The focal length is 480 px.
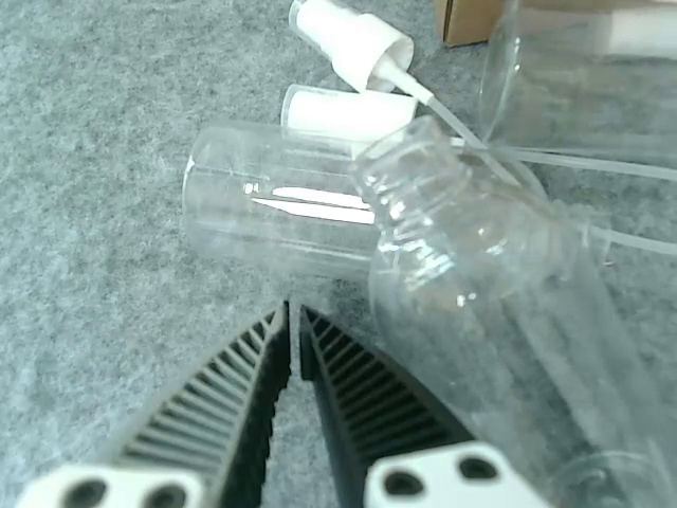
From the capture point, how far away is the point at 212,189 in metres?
0.158

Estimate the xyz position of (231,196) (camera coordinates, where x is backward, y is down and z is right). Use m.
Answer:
(-0.157, -0.020, -0.035)

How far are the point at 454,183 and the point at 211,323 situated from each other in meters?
0.092

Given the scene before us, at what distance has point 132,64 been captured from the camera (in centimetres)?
19.1

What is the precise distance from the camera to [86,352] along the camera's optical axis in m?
0.165

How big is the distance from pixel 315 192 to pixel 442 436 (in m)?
0.086

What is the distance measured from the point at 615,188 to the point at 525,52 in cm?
5.3

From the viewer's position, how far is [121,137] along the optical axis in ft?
0.605

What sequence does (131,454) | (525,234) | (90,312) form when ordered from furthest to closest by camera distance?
1. (90,312)
2. (525,234)
3. (131,454)

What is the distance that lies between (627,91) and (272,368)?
14.0cm

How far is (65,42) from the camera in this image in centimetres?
19.8

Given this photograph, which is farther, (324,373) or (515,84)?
(515,84)

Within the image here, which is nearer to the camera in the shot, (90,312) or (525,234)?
(525,234)

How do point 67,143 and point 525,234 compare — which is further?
point 67,143

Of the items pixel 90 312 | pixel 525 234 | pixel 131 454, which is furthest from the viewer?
pixel 90 312

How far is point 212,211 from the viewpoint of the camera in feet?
0.522

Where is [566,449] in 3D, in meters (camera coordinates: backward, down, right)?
(-0.131, 0.053, 0.063)

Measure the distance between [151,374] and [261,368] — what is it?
7.5 cm

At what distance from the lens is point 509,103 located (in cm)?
15.7

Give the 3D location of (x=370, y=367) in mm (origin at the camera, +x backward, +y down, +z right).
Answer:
(-107, 25, 8)

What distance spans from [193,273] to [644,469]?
5.79 inches

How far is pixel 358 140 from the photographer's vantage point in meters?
0.157

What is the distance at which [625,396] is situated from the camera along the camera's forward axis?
133mm
